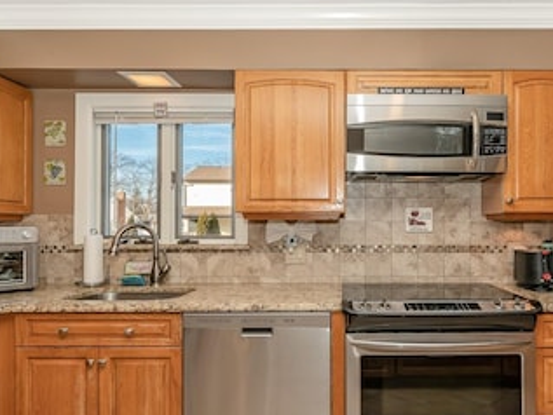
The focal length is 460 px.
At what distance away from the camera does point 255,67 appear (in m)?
2.56

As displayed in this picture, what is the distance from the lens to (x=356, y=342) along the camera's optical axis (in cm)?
208

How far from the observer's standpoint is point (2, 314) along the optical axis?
239cm

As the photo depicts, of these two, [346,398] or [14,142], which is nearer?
[346,398]

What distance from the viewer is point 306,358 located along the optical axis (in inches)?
84.8

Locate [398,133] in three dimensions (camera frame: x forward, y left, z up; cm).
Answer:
(237, -66, 38)

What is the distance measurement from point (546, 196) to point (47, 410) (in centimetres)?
274

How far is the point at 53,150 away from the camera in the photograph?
315 cm

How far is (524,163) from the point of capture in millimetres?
2329

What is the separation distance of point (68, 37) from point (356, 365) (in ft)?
7.49

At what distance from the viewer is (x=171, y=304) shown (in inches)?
90.4

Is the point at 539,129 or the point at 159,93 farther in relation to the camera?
the point at 159,93

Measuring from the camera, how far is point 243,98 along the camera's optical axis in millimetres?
2592

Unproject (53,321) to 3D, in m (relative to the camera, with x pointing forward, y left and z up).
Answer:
(2.37, 1.04, -0.56)

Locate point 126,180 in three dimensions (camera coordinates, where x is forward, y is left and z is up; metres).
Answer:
(3.17, 0.93, 0.16)

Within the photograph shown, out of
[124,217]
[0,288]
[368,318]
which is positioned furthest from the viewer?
[124,217]

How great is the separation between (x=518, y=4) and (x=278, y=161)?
1.49 m

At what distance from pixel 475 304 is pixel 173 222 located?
194 cm

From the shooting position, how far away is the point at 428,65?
2.41 m

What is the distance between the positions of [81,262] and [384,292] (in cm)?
191

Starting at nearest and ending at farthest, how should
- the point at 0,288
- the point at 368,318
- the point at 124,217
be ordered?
the point at 368,318 → the point at 0,288 → the point at 124,217

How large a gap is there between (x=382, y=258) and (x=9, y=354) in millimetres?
2001

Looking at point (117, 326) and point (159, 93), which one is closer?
point (117, 326)
